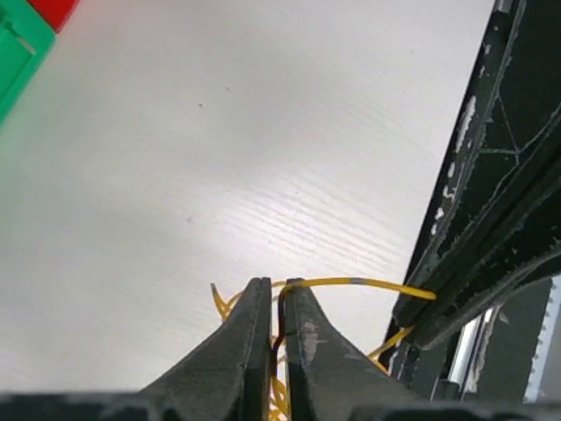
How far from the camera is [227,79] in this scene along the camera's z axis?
35.7 centimetres

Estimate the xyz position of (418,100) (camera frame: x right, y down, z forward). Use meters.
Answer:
(0.098, -0.078, 0.406)

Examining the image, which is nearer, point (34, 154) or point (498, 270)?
point (498, 270)

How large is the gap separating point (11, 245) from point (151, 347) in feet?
0.311

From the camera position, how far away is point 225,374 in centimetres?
8.4

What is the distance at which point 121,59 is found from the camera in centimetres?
33.5

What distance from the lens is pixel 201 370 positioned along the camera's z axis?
8.6 centimetres

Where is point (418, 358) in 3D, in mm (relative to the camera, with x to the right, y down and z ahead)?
(94, 101, 385)

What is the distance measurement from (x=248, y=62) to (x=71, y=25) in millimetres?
107

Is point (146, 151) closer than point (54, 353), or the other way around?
point (54, 353)

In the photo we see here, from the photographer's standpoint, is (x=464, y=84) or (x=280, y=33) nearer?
(x=280, y=33)

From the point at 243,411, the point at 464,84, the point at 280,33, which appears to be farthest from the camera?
the point at 464,84

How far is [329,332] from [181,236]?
0.243 meters

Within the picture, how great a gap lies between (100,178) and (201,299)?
9.1cm

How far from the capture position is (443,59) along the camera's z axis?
41.7cm

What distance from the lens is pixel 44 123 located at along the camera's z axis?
0.316 meters

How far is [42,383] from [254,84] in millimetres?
213

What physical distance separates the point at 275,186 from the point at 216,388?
0.286 metres

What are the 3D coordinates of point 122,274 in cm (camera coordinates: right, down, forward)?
(-9.0, 3.6, 32.3)

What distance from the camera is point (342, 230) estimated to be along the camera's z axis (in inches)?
14.74

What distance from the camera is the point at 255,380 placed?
0.083 m

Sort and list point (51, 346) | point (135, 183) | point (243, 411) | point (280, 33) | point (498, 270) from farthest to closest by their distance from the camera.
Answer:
1. point (280, 33)
2. point (135, 183)
3. point (51, 346)
4. point (498, 270)
5. point (243, 411)

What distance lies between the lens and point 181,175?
341 mm
